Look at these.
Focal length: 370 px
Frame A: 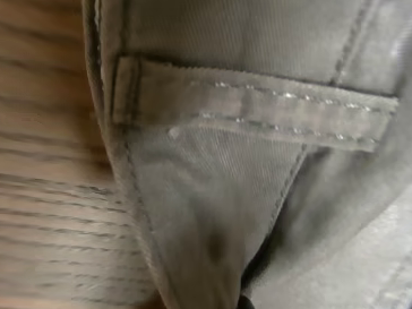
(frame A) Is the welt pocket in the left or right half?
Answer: Right.
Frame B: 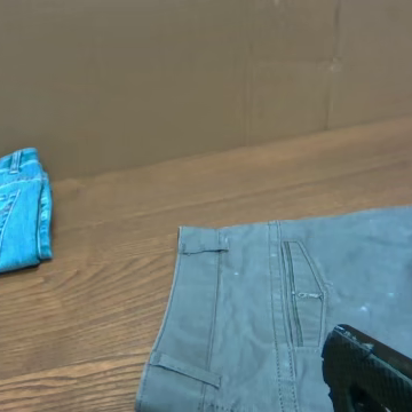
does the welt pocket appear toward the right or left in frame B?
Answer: Right.
